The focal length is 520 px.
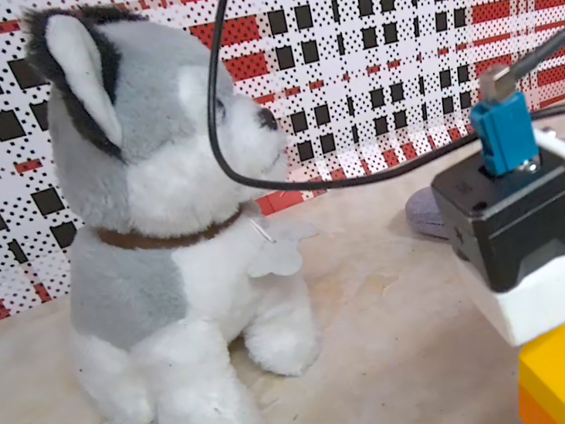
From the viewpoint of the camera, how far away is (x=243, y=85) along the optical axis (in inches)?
24.66

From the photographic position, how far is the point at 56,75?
285 millimetres

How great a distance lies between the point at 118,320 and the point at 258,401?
99mm

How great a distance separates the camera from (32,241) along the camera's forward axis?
0.595 metres

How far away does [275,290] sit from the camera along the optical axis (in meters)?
0.372

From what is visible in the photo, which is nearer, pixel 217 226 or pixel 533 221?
pixel 533 221

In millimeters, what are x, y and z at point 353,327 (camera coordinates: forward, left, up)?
(415, -55, -85)

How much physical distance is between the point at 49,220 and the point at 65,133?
11.83 inches

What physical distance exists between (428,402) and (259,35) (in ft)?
1.384

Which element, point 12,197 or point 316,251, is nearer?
point 316,251

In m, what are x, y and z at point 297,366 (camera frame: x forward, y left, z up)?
(0.382, -0.011, -0.103)

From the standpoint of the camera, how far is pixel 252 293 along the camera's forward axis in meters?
0.358

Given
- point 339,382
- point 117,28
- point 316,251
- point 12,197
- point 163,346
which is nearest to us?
point 117,28

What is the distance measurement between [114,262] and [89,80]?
9.5cm

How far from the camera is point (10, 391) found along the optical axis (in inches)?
18.21

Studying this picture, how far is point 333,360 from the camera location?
0.389 metres

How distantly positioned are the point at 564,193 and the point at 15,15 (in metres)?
0.511

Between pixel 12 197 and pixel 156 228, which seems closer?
pixel 156 228

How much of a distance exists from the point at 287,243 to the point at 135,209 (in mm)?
87

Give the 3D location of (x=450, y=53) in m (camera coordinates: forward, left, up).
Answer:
(0.709, -0.225, 0.203)

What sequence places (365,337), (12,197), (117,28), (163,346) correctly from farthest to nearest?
(12,197) → (365,337) → (163,346) → (117,28)

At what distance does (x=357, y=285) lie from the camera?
465mm

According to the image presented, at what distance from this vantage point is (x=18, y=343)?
51.8cm
